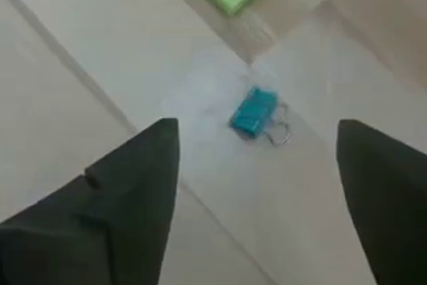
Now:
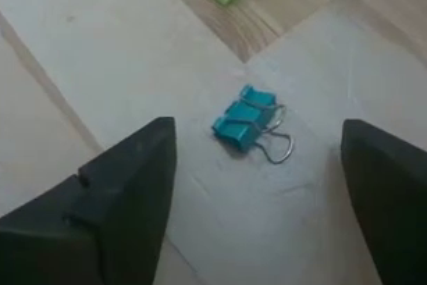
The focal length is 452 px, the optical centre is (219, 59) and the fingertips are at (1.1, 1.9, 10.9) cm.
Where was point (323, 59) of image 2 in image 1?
[309, 61]
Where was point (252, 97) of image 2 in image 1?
[259, 96]
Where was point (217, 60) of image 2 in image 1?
[226, 62]
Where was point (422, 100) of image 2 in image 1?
[384, 95]
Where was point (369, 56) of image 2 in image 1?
[344, 58]
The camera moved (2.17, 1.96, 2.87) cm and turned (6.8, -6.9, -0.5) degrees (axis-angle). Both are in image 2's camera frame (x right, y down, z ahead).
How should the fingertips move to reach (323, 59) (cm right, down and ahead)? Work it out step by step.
In image 1: (309, 61)
Lens distortion: small
Corrected for the turn = (309, 61) rotated by (-6.8, 6.9, 0.5) degrees = (368, 117)
Disparity in y = 117 - 59 = 58 px
Pixels from centre = 117 - 59 = 58 px
Depth = (focal length * move down - pixels from centre * move ahead) / disparity = (452 * 1.96 - 58 * 2.87) / 58 = (885.92 - 166.46) / 58 = 719.46 / 58 = 12.4 cm
Right of the camera = (x - centre x) * depth / focal length = (323 - 219) * 12.4 / 452 = 2.9 cm
Down from the camera = (y - centre y) * depth / focal length = (59 - 59) * 12.4 / 452 = 0.0 cm
From the fingertips = (right, down, depth) - fingertips = (2.9, 0.0, 12.4) - (1.1, 1.9, 10.9) = (1.8, -1.9, 1.5) cm
Between the fingers? no
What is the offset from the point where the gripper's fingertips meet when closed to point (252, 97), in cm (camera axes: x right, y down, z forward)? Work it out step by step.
In image 1: (259, 96)
Lens distortion: small
Corrected for the turn = (259, 96) rotated by (-6.8, 6.9, 0.5) degrees = (315, 153)
Disparity in x = 315 - 252 = 63 px
Pixels from centre = 315 - 219 = 96 px
Depth = (focal length * move right - pixels from centre * move ahead) / disparity = (452 * 2.17 - 96 * 2.87) / 63 = (980.84 - 275.52) / 63 = 705.32 / 63 = 11.2 cm
Right of the camera = (x - centre x) * depth / focal length = (252 - 219) * 11.2 / 452 = 0.8 cm
Down from the camera = (y - centre y) * depth / focal length = (97 - 59) * 11.2 / 452 = 0.9 cm
From the fingertips = (right, down, depth) - fingertips = (0.8, 0.9, 11.2) - (1.1, 1.9, 10.9) = (-0.3, -1.0, 0.3) cm
Between the fingers? maybe
